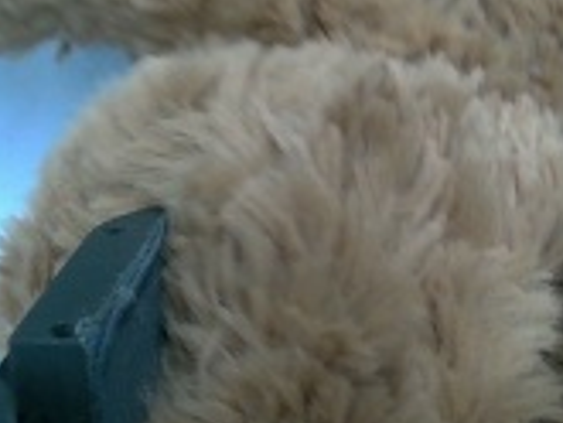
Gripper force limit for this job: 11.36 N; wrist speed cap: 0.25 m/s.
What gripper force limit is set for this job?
11.36 N
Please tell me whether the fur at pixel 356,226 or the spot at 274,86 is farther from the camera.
the spot at 274,86
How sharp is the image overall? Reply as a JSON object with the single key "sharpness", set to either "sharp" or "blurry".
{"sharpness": "blurry"}
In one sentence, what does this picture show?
It is a close-up of fluffy tan fur, with a dark, angular gripper-like part at the lower left.
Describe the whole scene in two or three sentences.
Shaggy light-brown fur fills most of the view, with a rounded furry mass in front and more fur along the top. A dark, hard-edged piece, probably part of the gripper, sits at the lower left. A patch of bright blue shows at the left edge.
